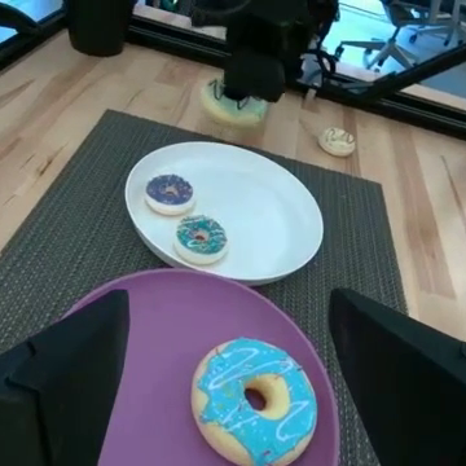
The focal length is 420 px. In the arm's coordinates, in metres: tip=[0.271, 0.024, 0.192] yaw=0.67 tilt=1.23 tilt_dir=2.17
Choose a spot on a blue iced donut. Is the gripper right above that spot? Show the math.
Blue iced donut: pixel (259, 435)
Where the gripper would land: below the picture
Error right in the picture ≈ 0.059 m
Error up in the picture ≈ 0.041 m
Picture right, in the arm's axes = (cos(yaw), sin(yaw)) = (cos(0.67), sin(0.67)) = (0.784, 0.621)
Picture up, in the arm's axes = (-sin(yaw), cos(yaw)) = (-0.621, 0.784)
Move = error right × picture right + error up × picture up = 0.059 × (0.784, 0.621) + 0.041 × (-0.621, 0.784) = (0.021, 0.069) m
New position = tip + move = (0.271, 0.024) + (0.021, 0.069) = (0.292, 0.093) m
Length of the move = √(0.021² + 0.069²) = 0.072 m
Lined up (within 0.02 m)? 0.072 ≥ 0.02, so no
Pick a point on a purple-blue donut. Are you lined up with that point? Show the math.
Purple-blue donut: pixel (170, 189)
Where the gripper would land: below the picture
Error right in the picture ≈ -0.006 m
Error up in the picture ≈ 0.273 m
Picture right, in the arm's axes = (cos(yaw), sin(yaw)) = (cos(0.67), sin(0.67)) = (0.784, 0.621)
Picture up, in the arm's axes = (-sin(yaw), cos(yaw)) = (-0.621, 0.784)
Move = error right × picture right + error up × picture up = -0.006 × (0.784, 0.621) + 0.273 × (-0.621, 0.784) = (-0.174, 0.210) m
New position = tip + move = (0.271, 0.024) + (-0.174, 0.210) = (0.097, 0.234) m
Length of the move = √((-0.174)² + 0.210²) = 0.273 m
Lined up (within 0.02 m)? 0.273 ≥ 0.02, so no
